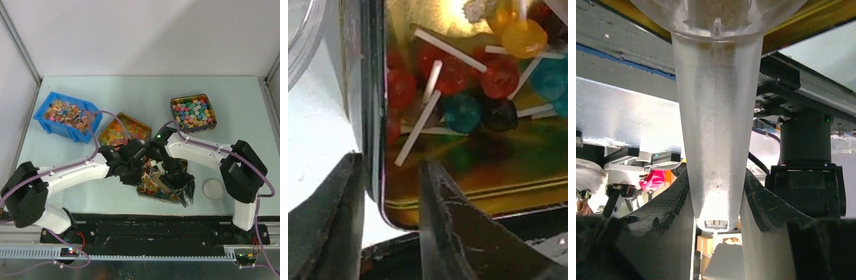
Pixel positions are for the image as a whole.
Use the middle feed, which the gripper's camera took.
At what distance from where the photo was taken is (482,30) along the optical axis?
0.192 meters

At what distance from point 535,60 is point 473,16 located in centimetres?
3.0

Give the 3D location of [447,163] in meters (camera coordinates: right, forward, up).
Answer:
(0.007, 0.194, -0.008)

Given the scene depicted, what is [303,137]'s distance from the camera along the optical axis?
0.658 feet

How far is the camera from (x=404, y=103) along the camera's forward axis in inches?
7.53

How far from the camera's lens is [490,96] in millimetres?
201

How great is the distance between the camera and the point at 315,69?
18.5 centimetres

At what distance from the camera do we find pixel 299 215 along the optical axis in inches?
4.03

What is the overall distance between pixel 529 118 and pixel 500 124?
16mm

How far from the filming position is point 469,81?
0.659 feet

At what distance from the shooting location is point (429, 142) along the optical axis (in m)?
0.200

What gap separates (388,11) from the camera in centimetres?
17.7

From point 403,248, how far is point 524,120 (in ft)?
0.302

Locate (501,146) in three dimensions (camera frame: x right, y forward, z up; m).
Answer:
(0.027, 0.201, -0.002)

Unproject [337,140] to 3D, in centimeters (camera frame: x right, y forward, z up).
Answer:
(-3.5, 20.6, 0.0)

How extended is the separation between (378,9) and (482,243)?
0.197 ft

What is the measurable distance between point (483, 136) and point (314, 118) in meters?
0.064
